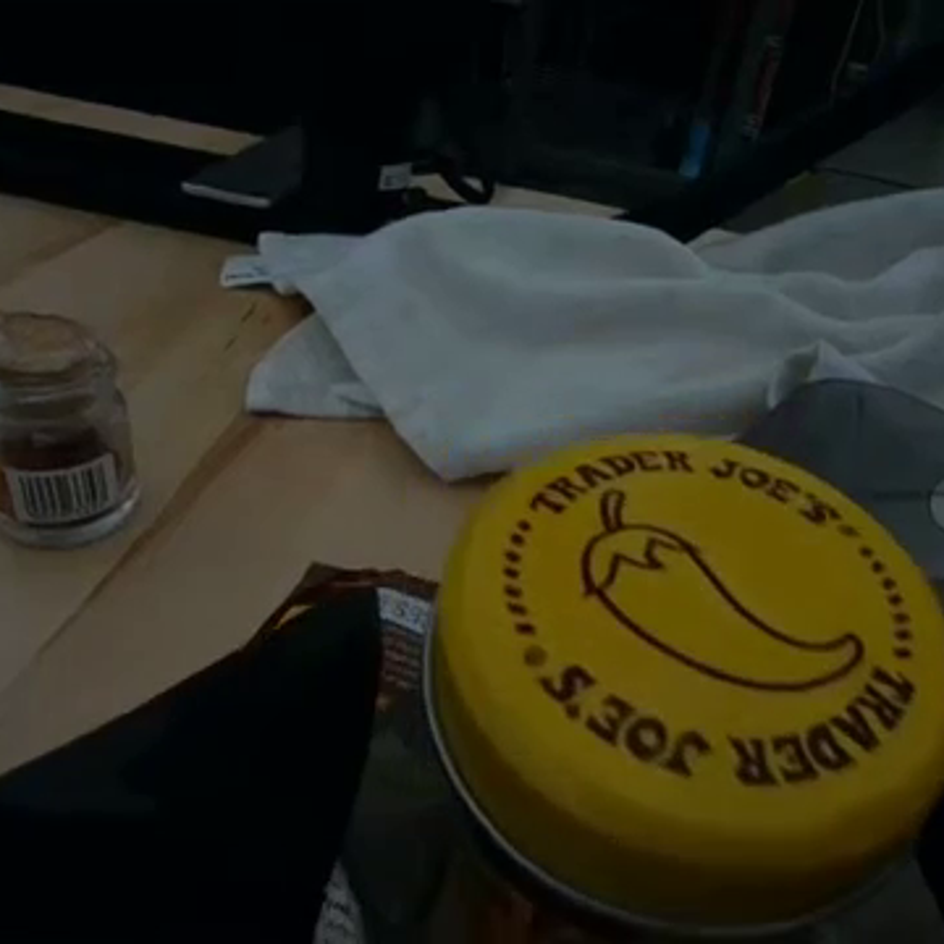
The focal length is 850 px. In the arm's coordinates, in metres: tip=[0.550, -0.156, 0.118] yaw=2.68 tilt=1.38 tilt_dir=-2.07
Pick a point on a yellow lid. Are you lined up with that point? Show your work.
Yellow lid: pixel (696, 659)
Spot straight below the gripper: (616, 628)
Error right in the picture ≈ 0.000 m
Error up in the picture ≈ -0.029 m
Picture right, in the arm's axes = (cos(yaw), sin(yaw)) = (cos(2.68), sin(2.68)) = (-0.895, 0.445)
Picture up, in the arm's axes = (-sin(yaw), cos(yaw)) = (-0.445, -0.895)
Move = error right · picture right + error up · picture up = 0.000 · (-0.895, 0.445) + (-0.029) · (-0.445, -0.895) = (0.013, 0.026) m
New position = tip + move = (0.550, -0.156) + (0.013, 0.026) = (0.563, -0.130) m
Distance to move = √(0.013² + 0.026²) = 0.029 m
Lined up (within 0.02 m)? 0.029 ≥ 0.02, so no
